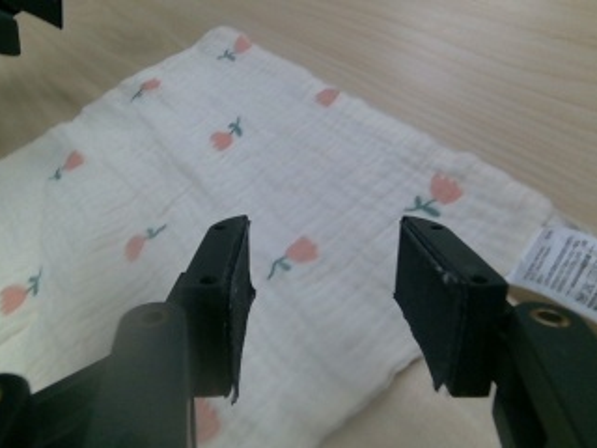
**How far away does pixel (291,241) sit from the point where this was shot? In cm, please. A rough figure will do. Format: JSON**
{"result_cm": 20}

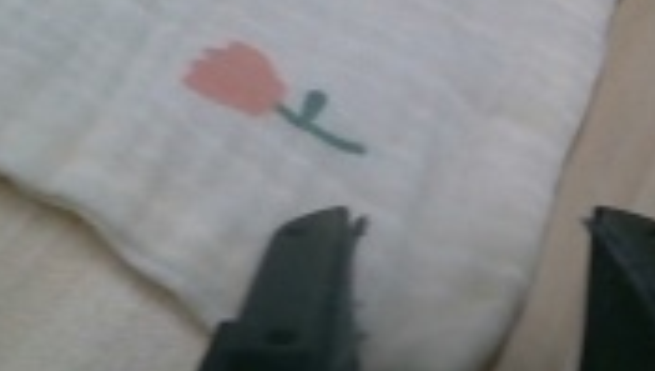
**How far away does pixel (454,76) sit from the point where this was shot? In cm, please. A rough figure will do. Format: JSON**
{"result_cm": 14}

